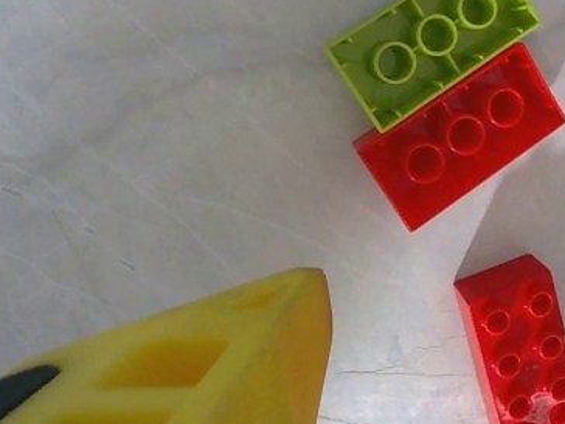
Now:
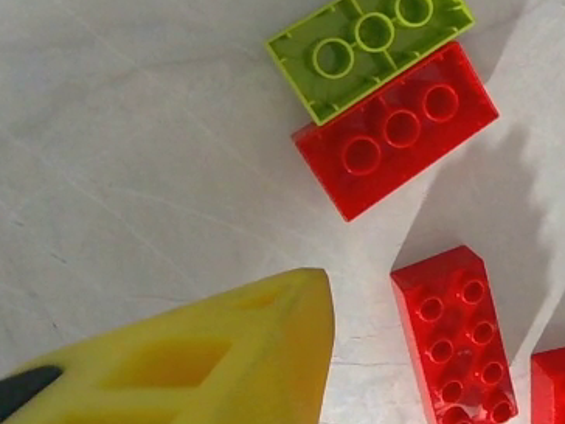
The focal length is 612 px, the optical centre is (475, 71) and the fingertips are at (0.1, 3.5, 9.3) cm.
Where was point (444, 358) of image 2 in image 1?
[511, 372]
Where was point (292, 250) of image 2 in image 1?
[354, 259]
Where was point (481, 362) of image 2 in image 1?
[550, 377]
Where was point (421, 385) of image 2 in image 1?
[486, 398]
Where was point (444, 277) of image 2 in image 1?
[511, 288]
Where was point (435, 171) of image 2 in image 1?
[499, 178]
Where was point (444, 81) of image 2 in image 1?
[509, 85]
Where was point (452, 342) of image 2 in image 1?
[519, 356]
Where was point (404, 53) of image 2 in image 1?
[467, 56]
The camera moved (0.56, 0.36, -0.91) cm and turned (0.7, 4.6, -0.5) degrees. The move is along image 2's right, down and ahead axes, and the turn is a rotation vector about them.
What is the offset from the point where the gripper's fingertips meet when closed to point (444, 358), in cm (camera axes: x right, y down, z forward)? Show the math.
Match in image 1: (511, 372)
Lens distortion: small
With the camera's turn undone = (511, 372) rotated by (-0.7, -4.6, 0.5) degrees = (459, 381)
Parallax in y = 381 − 358 = 23 px
Pixels from centre = 381 − 71 = 310 px
Depth = (focal length × move down − pixels from centre × move ahead) ÷ parallax = (612 × 0.36 − 310 × (-0.91)) ÷ 23 = (220.32 − (-282.1)) ÷ 23 = 502.42 ÷ 23 = 21.8 cm
Right of the camera = (x − centre x) × depth ÷ focal length = (444 − 475) × 21.8 ÷ 612 = -1.1 cm
Down from the camera = (y − centre y) × depth ÷ focal length = (358 − 71) × 21.8 ÷ 612 = 10.2 cm
From the fingertips = (right, down, depth) − fingertips = (-1.1, 10.2, 21.8) − (0.1, 3.5, 9.3) = (-1.2, 6.7, 12.5) cm
Between the fingers? no
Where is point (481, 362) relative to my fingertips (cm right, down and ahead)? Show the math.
Match in image 1: (550, 377)
Lens distortion: small
With the camera's turn undone = (550, 377) rotated by (-0.7, -4.6, 0.5) degrees = (498, 385)
Parallax in y = 385 − 362 = 23 px
Pixels from centre = 385 − 71 = 314 px
Depth = (focal length × move down − pixels from centre × move ahead) ÷ parallax = (612 × 0.36 − 314 × (-0.91)) ÷ 23 = (220.32 − (-285.74)) ÷ 23 = 506.06 ÷ 23 = 22.0 cm
Right of the camera = (x − centre x) × depth ÷ focal length = (481 − 475) × 22.0 ÷ 612 = 0.2 cm
Down from the camera = (y − centre y) × depth ÷ focal length = (362 − 71) × 22.0 ÷ 612 = 10.5 cm
From the fingertips = (right, down, depth) − fingertips = (0.2, 10.5, 22.0) − (0.1, 3.5, 9.3) = (0.1, 7.0, 12.7) cm
Between the fingers? no
